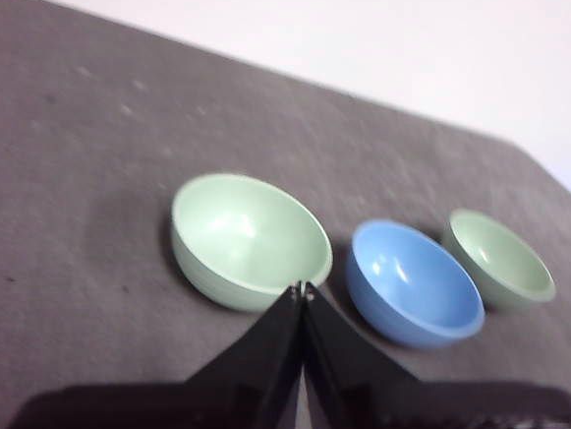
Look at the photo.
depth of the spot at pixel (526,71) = 97 centimeters
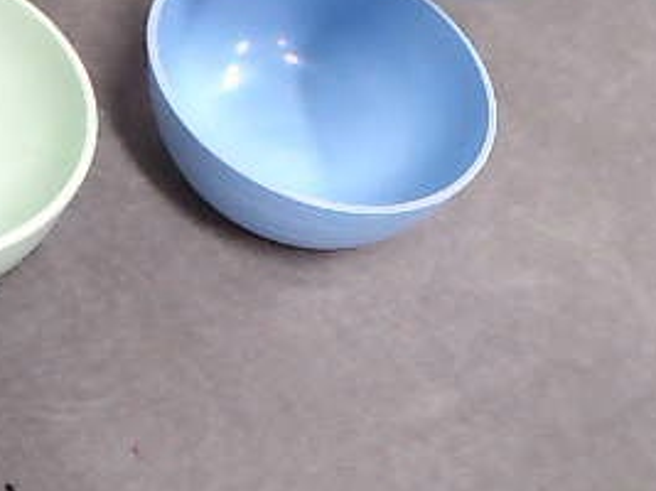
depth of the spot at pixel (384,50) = 48 centimeters
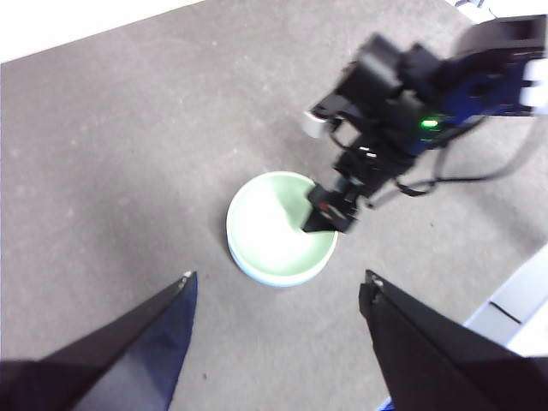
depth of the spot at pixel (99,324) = 47 centimeters
